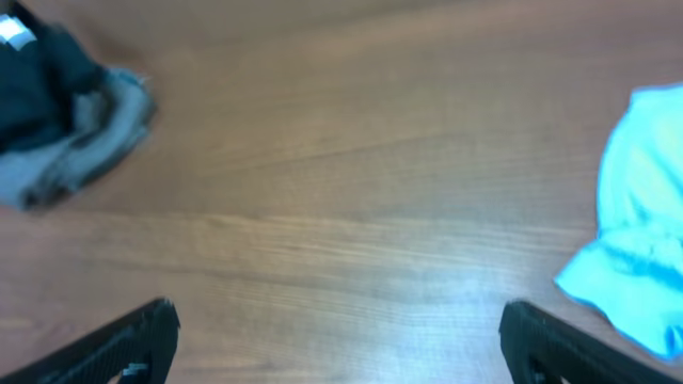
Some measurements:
**Question:** Side offset from my fingertips to the fabric at pixel (622, 276)?
A: 9.4 in left
B: 9.4 in right
**Answer:** B: 9.4 in right

